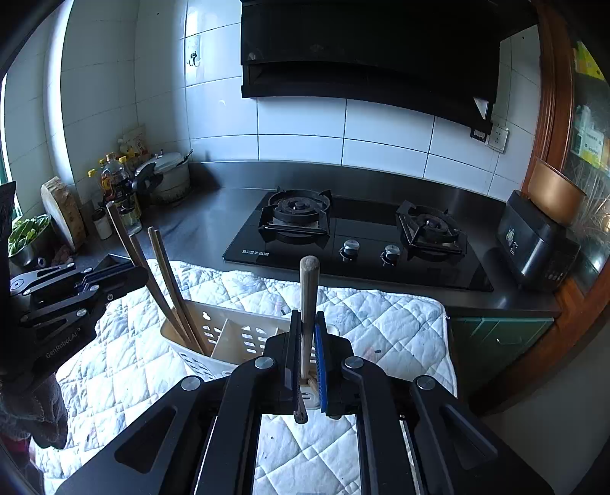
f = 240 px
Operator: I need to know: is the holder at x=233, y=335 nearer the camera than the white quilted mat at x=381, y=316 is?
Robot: yes
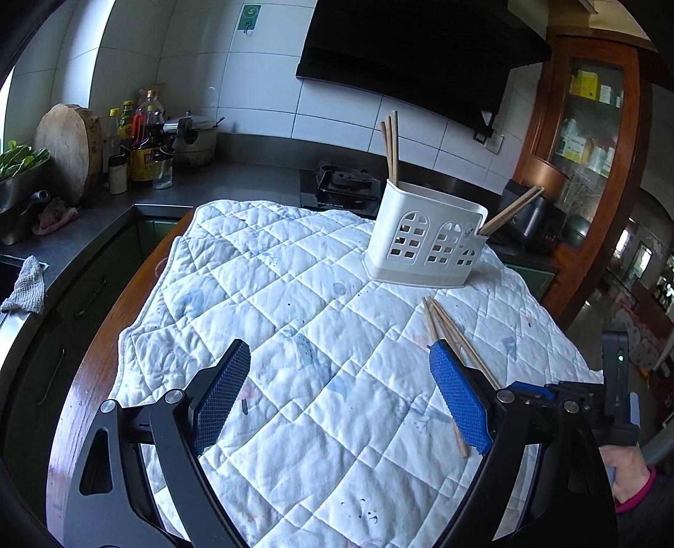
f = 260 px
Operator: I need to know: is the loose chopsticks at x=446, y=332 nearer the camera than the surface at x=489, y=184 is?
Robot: yes
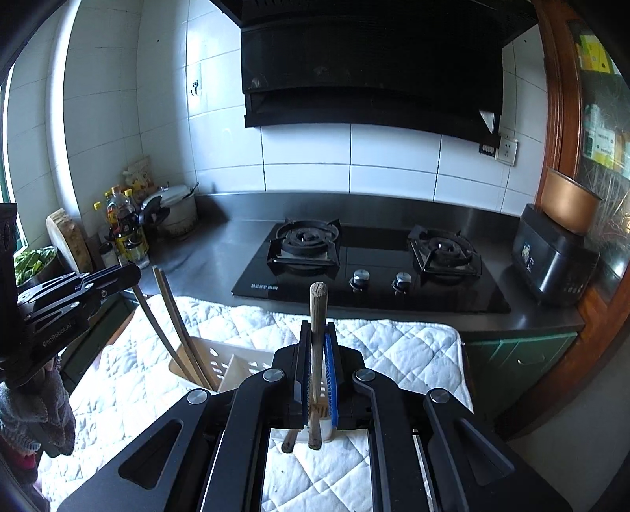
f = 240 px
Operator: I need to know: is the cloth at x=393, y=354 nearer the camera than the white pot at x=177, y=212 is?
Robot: yes
